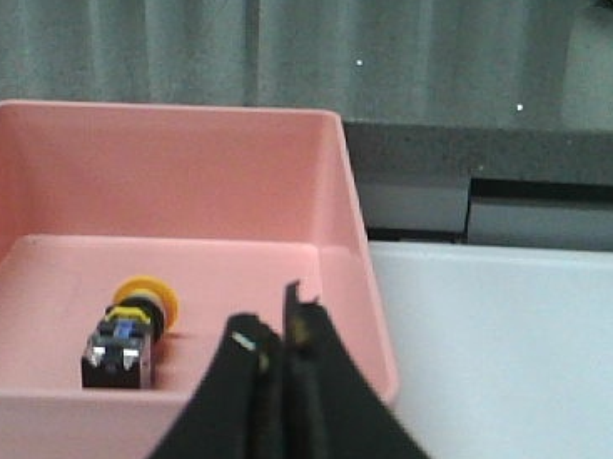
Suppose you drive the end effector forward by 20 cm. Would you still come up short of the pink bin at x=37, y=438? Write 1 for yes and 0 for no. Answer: 0
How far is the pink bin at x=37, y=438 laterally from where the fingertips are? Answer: For the pink bin at x=37, y=438: 8.3 cm left.
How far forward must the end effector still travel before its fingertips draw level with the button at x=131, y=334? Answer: Approximately 26.3 cm.
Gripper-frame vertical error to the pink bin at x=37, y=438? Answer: It's 12.5 cm down in the gripper's frame.
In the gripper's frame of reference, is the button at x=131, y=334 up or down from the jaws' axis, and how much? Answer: Move the gripper 16.6 cm down.
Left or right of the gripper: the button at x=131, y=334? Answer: Easy: left.
